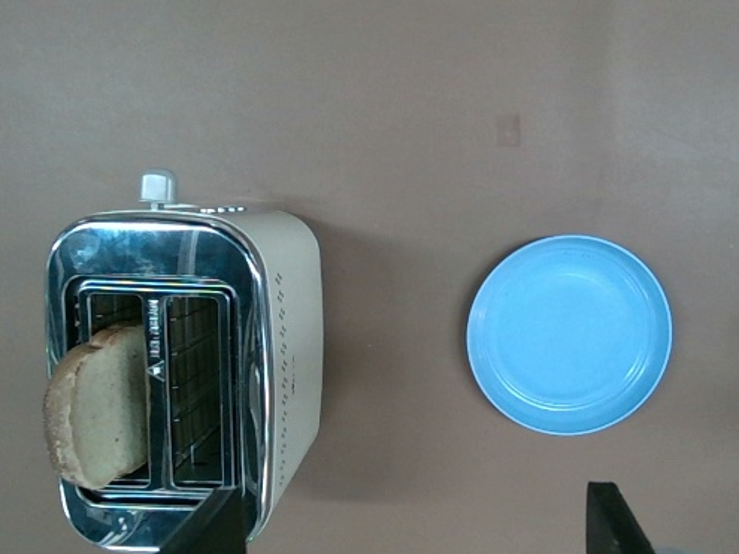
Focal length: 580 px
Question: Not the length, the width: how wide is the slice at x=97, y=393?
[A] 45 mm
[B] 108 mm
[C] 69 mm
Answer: C

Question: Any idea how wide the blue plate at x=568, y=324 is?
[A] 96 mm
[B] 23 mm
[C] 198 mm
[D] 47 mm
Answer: C

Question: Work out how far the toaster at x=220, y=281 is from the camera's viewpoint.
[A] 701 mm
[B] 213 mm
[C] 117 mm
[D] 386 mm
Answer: D

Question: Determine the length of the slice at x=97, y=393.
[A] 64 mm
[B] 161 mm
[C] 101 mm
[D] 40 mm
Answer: C

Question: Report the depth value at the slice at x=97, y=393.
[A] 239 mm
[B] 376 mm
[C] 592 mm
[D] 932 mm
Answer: B

